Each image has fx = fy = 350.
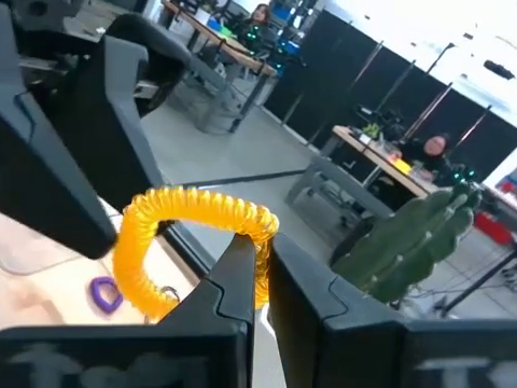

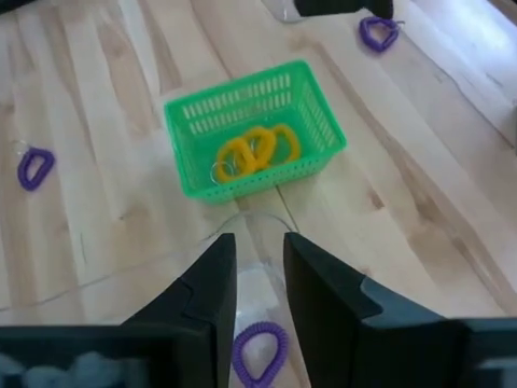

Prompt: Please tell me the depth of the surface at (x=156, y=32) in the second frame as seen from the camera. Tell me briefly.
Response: Around 0.47 meters.

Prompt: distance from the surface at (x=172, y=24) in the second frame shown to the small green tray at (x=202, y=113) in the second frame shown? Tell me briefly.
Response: roughly 0.19 meters

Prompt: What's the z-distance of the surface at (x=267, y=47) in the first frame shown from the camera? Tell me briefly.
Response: Depth: 3.99 meters.

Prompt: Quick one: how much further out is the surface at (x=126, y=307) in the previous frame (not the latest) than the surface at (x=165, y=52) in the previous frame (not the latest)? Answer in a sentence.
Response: It's 0.29 meters farther away.

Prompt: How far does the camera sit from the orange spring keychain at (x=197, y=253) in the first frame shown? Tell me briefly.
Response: 0.62 meters or so.

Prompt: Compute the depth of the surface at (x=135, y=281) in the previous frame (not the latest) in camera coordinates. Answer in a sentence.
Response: It's roughly 0.10 meters from the lens.

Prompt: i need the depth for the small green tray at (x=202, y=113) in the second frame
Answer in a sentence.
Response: The small green tray at (x=202, y=113) in the second frame sits about 0.37 meters away.

